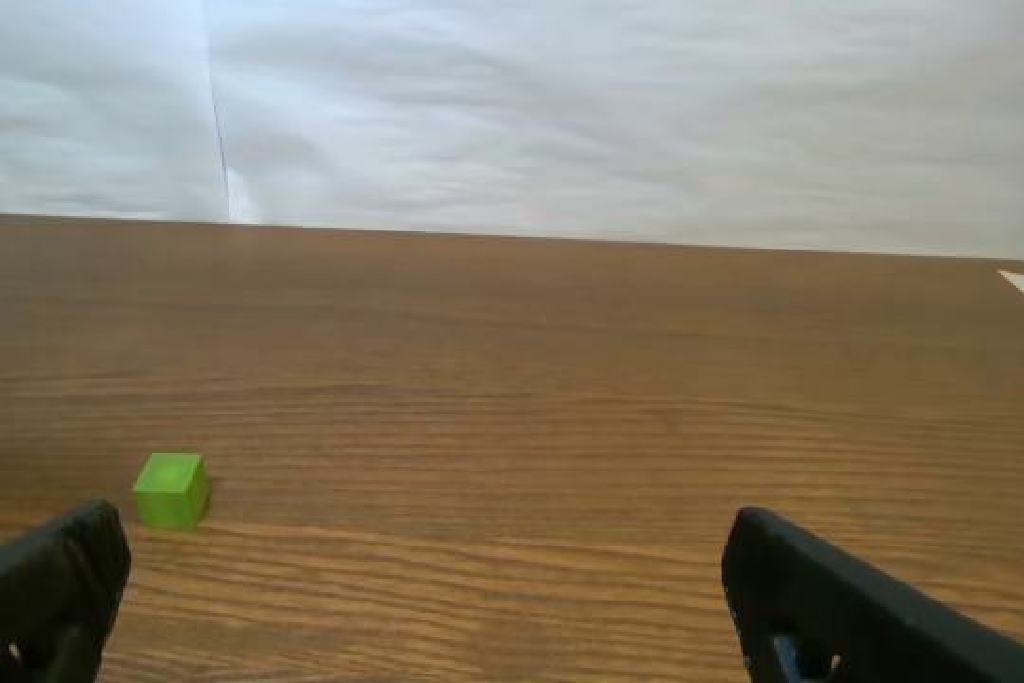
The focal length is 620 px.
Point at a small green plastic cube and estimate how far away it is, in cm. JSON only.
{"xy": [173, 484], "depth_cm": 30.0}
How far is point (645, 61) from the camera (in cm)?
54.4
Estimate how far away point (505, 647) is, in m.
0.26
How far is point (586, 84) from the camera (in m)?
0.56
